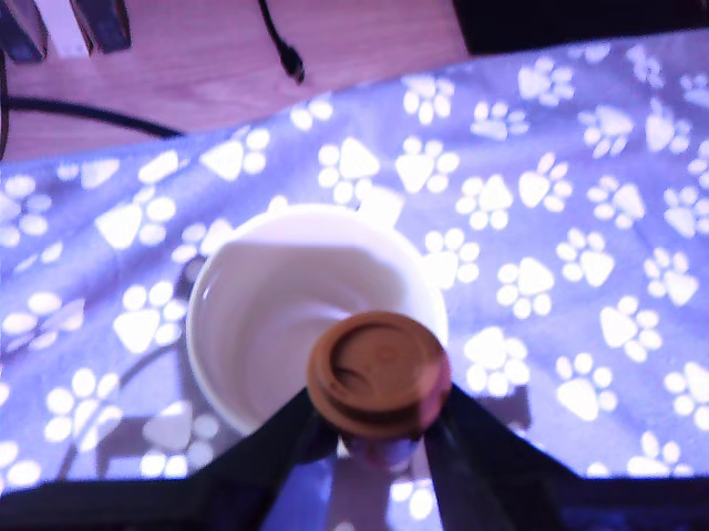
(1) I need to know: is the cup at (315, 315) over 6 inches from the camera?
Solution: yes
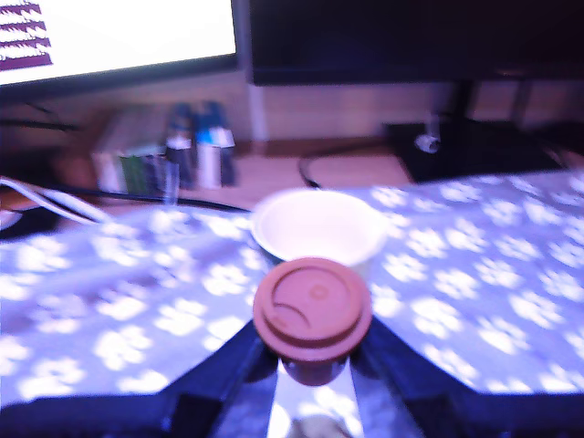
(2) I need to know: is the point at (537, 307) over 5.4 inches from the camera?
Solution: yes
